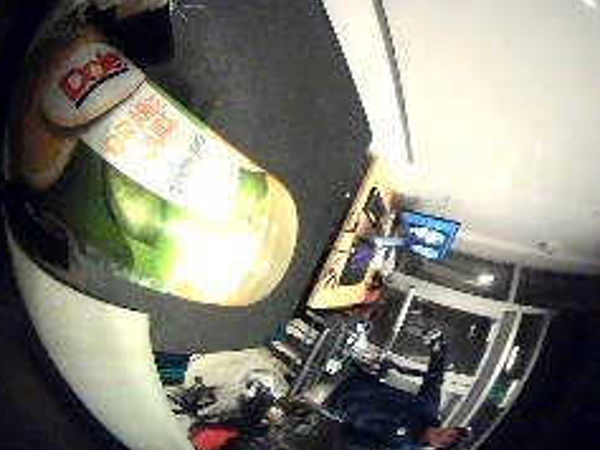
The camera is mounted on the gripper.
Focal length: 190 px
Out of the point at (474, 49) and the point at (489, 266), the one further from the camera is the point at (489, 266).
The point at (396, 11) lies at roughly 0.225 m from the camera.
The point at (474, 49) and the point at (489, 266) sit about 2.177 m from each other.
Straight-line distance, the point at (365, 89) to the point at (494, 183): 0.675 m.
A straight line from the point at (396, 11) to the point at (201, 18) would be 0.422 m long.
